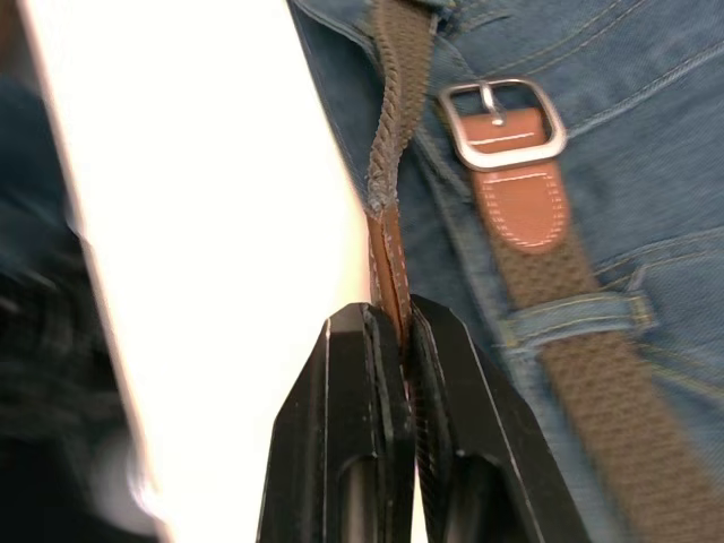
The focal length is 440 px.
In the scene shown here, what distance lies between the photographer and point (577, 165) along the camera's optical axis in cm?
14.5

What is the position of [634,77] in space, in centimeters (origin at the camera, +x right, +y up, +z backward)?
(9.5, 6.6, -15.1)

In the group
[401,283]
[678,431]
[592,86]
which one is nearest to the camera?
[401,283]

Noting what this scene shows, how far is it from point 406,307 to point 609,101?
0.124m

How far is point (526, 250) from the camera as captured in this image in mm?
128

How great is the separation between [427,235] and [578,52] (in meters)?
0.094

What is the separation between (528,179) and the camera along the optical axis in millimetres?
134

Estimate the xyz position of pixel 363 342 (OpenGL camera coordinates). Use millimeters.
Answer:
(1, -12, -70)

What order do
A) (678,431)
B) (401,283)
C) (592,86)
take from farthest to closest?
(592,86)
(678,431)
(401,283)

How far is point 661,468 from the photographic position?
4.34 inches

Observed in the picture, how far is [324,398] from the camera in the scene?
6.2 centimetres

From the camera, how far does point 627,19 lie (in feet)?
0.508

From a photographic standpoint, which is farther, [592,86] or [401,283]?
[592,86]

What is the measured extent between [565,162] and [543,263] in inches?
1.61

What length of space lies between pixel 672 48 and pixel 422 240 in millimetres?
111

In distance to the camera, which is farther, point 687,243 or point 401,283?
point 687,243

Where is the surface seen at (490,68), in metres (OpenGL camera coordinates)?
(0.045, 0.069, -0.153)

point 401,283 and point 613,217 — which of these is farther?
point 613,217

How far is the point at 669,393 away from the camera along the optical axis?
0.116m

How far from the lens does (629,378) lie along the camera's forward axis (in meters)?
0.118

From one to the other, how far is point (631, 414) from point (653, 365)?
0.049 ft

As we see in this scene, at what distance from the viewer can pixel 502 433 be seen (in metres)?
0.059
